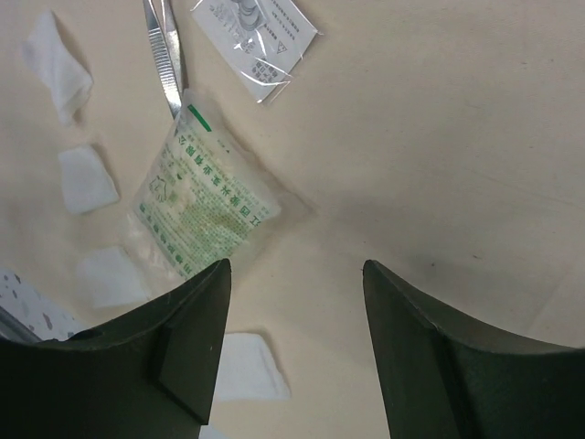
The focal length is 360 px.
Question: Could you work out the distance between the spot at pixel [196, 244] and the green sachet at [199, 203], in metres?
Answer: approx 0.027 metres

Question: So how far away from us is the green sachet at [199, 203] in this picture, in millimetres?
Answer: Somewhere near 203 millimetres.

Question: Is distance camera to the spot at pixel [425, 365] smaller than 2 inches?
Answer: No.

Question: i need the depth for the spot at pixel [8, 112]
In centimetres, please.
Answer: Roughly 30.9 centimetres from the viewpoint.

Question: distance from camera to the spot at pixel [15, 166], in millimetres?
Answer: About 327 millimetres from the camera.

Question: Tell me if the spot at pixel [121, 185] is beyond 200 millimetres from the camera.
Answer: Yes.

